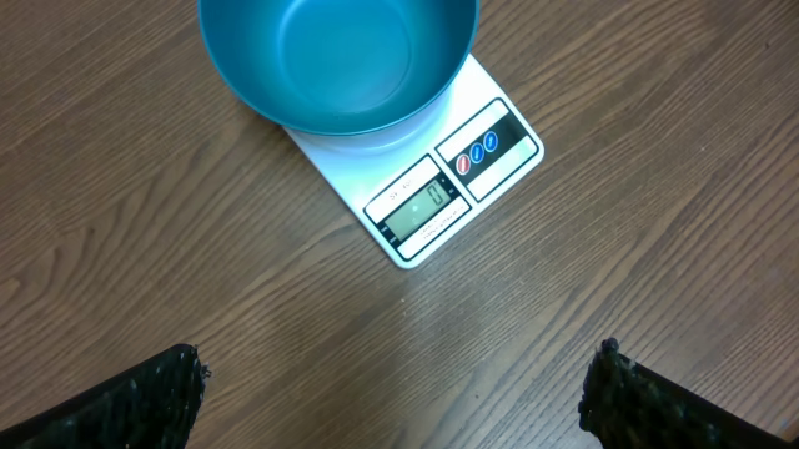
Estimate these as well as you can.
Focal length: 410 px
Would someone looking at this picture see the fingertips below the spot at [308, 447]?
No
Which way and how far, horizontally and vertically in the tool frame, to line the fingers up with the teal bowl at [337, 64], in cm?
Left by 4.7 centimetres, then up by 4.8 centimetres
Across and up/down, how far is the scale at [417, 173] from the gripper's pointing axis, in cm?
Right by 1.3 centimetres, then down by 3.0 centimetres
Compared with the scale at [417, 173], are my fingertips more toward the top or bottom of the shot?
Bottom
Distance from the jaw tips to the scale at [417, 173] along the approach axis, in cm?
Around 22.9 centimetres
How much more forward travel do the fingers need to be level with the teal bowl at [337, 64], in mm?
Around 250 millimetres
